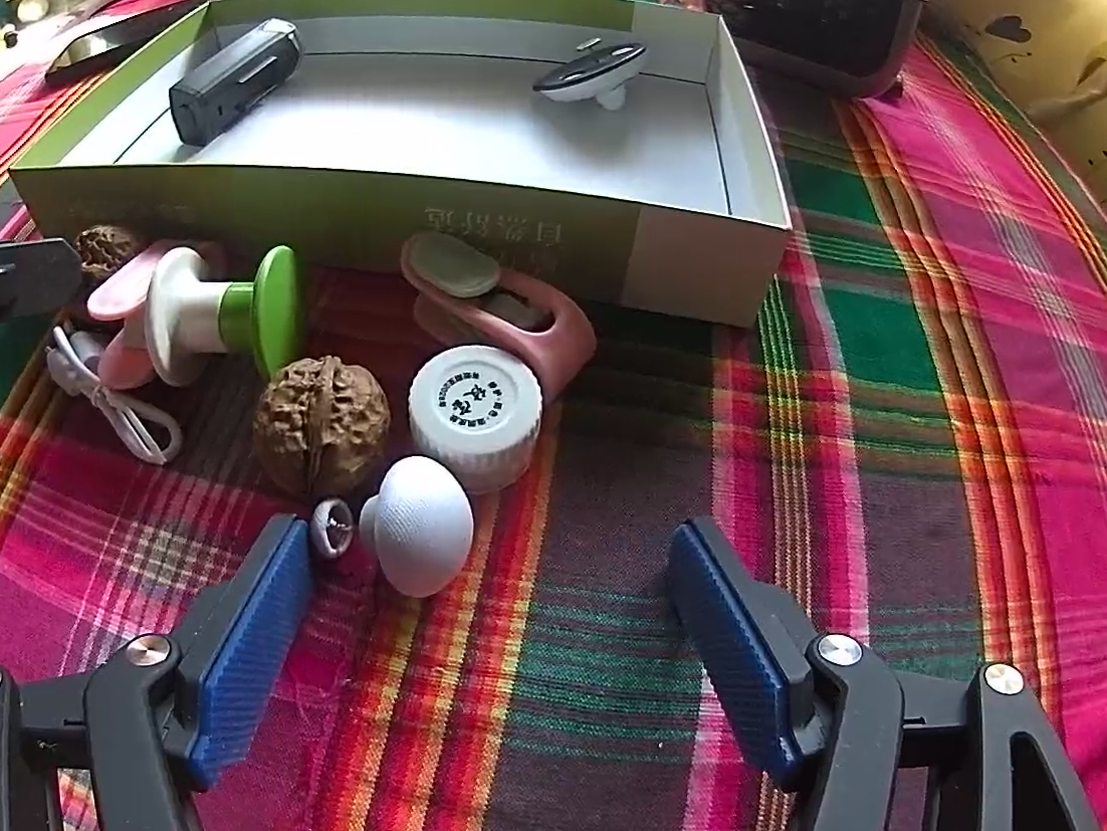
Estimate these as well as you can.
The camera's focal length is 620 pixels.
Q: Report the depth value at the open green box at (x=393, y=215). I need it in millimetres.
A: It's about 147 mm away.
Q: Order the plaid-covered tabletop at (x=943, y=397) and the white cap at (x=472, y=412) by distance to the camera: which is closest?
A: Going with the white cap.
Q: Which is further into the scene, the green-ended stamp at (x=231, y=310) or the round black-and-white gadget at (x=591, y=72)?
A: The round black-and-white gadget sits farther back.
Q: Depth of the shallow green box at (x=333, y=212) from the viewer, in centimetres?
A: Its depth is about 14.9 cm.
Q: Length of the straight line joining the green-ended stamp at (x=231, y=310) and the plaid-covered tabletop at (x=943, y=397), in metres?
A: Just about 0.189 m.
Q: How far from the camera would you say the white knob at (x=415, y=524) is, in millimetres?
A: About 102 mm from the camera.
